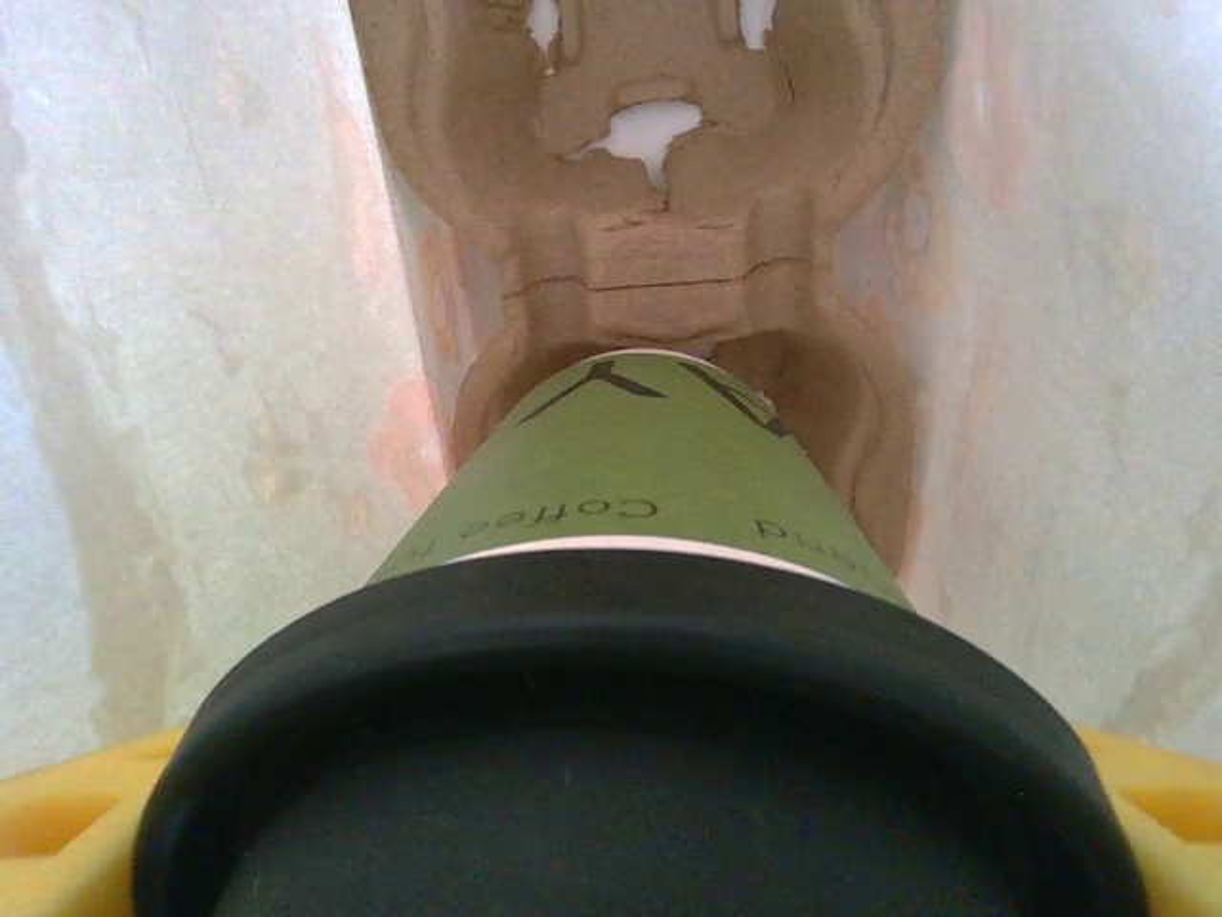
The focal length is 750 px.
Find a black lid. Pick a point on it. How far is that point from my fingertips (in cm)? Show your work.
Where the fingertips would meet: at (614, 744), depth ≈ 9.3 cm
Black lid: at (562, 730), depth ≈ 5.8 cm
Forward = object depth − fingertip depth = 5.8 − 9.3 = -3.5 cm
Right of the fingertips ≈ -0.5 cm
Down from the fingertips ≈ -1.4 cm
Straight-line distance = √(forward² + right² + down²) = √((-3.5)² + (-0.5)² + (-1.4)²) = 3.8 cm
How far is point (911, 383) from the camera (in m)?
0.200
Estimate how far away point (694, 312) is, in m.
0.194
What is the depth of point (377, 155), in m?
0.182
